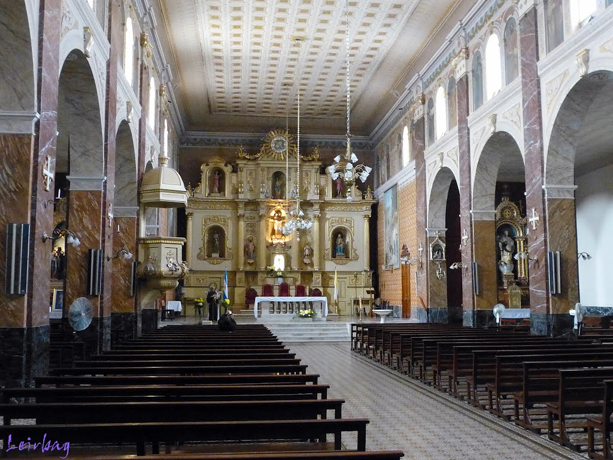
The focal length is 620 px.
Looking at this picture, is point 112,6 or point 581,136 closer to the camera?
point 112,6

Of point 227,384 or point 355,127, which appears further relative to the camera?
point 355,127

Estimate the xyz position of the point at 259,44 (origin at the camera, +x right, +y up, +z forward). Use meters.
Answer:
(-1.53, 6.02, 20.11)

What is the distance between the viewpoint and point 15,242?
815 cm

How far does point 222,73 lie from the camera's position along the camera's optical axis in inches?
895

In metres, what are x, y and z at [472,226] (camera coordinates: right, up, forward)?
(4.68, 0.11, 17.42)

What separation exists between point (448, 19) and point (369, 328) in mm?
9211

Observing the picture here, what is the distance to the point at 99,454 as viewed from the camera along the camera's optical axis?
4523 mm

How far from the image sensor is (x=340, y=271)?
2848 cm

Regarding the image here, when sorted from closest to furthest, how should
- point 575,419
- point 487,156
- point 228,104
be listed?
point 575,419 < point 487,156 < point 228,104

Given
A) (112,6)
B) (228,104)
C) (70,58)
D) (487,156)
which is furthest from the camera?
(228,104)

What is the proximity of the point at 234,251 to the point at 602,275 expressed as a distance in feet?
50.1

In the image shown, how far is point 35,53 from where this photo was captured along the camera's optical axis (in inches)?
332

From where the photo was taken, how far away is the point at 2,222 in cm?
824

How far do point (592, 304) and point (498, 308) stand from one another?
9.16 meters

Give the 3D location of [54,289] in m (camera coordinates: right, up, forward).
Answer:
(-9.42, -2.23, 23.14)

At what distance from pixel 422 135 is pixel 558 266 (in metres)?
9.91

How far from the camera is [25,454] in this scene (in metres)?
3.91

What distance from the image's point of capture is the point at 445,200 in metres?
21.5

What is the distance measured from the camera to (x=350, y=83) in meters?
23.4

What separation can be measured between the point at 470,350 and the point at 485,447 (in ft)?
11.9

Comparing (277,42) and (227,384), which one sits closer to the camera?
(227,384)

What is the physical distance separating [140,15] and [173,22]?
2.10 meters
